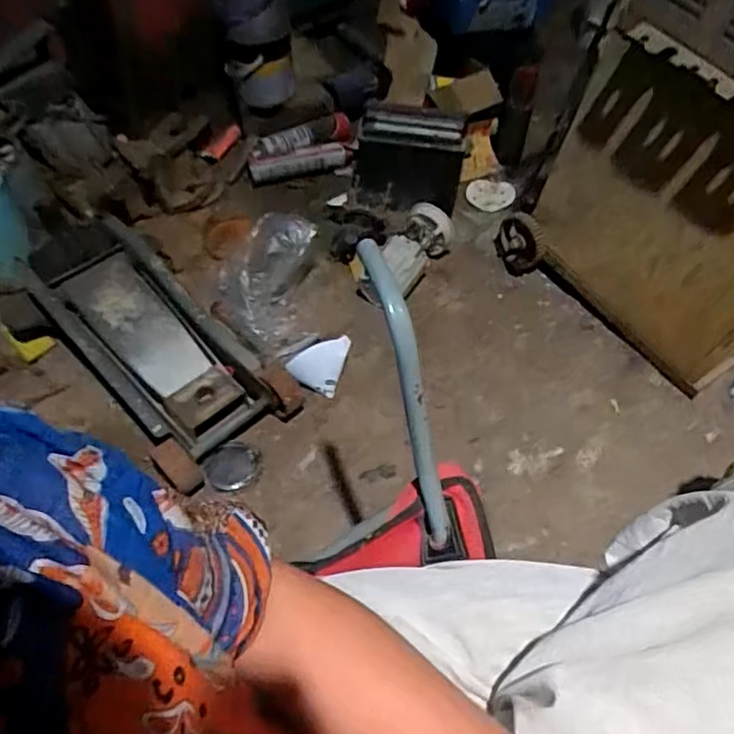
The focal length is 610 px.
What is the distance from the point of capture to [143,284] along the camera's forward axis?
1120 mm

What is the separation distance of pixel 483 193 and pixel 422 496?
1.087 metres

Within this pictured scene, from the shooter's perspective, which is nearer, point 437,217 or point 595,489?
point 595,489

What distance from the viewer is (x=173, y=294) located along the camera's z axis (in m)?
1.115

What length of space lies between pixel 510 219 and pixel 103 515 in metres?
1.180

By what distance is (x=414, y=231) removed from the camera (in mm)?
1322

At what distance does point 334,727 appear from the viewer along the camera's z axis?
1.100 feet

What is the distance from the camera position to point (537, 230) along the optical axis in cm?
124.8

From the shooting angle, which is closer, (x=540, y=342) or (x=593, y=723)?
(x=593, y=723)

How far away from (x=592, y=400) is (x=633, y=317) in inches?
7.18

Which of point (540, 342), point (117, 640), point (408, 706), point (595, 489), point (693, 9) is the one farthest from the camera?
point (540, 342)

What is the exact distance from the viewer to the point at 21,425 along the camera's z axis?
0.266m

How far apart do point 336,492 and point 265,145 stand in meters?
0.924

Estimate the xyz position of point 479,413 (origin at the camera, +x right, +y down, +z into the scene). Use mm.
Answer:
(207, 86, 1122)

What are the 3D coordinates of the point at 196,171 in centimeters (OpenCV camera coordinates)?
(-40.8, -46.9, 145.9)

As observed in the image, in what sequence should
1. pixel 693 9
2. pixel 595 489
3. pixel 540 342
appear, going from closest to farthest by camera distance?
pixel 693 9, pixel 595 489, pixel 540 342

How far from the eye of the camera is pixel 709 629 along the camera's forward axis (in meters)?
0.338

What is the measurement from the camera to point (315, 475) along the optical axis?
101.5cm

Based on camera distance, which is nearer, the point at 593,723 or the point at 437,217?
the point at 593,723

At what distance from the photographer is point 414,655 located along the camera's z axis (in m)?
0.365

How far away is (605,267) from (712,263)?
20.8cm

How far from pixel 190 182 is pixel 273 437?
710mm

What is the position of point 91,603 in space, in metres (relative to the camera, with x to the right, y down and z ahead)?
(-0.116, 0.100, 0.256)
